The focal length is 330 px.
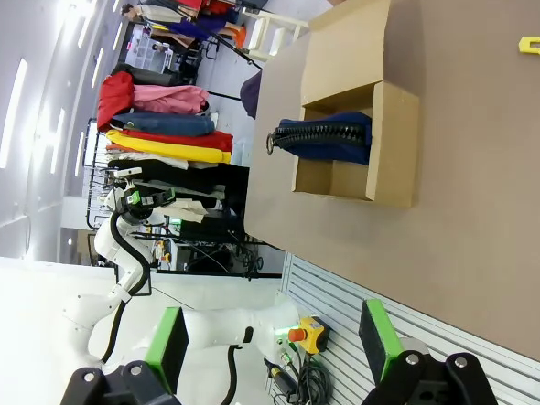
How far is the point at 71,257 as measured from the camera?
19.536 ft

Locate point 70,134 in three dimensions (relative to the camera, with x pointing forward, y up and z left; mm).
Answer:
(5300, 1285, 3672)

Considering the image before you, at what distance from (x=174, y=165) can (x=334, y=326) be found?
56.43 inches

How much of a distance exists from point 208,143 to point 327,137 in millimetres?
1596

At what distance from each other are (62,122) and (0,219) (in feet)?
8.47

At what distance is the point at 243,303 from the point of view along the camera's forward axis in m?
1.22

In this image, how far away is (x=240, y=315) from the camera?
0.90m

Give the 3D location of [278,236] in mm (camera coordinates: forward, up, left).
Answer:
(877, -90, -23)

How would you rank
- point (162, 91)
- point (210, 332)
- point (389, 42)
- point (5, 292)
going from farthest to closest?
point (162, 91), point (5, 292), point (210, 332), point (389, 42)

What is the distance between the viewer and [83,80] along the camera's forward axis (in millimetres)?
5385

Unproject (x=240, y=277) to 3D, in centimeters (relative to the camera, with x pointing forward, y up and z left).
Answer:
(127.7, -29.4, 11.7)

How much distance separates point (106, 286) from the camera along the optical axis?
1.14 metres

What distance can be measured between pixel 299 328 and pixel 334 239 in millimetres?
325

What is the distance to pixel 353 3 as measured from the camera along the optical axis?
525mm

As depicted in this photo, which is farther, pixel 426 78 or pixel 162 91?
pixel 162 91

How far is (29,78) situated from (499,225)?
13.209 feet

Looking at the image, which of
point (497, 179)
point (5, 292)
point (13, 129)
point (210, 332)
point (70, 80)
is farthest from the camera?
point (70, 80)

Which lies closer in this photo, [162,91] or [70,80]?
[162,91]

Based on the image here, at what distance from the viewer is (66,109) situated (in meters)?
4.65

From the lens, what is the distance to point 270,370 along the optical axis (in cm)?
105.3

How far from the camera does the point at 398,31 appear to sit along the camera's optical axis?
525 mm

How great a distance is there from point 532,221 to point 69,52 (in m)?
5.45

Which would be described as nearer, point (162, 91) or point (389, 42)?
point (389, 42)
